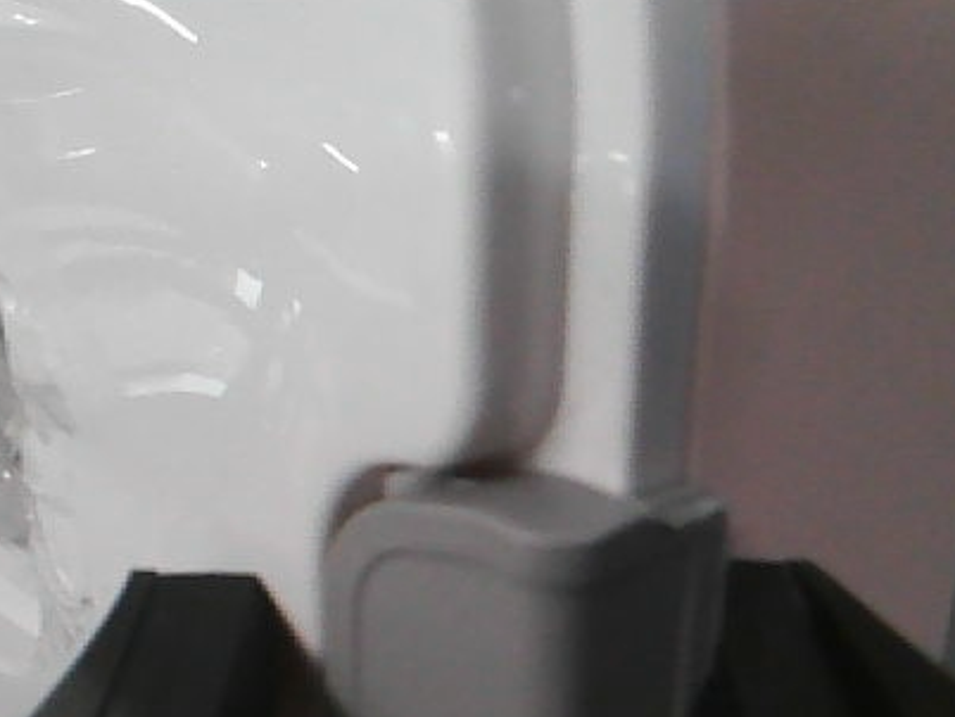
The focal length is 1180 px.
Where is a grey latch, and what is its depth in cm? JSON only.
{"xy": [516, 623], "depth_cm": 8.9}
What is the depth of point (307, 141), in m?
0.105
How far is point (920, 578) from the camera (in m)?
0.169
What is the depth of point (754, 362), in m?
0.113
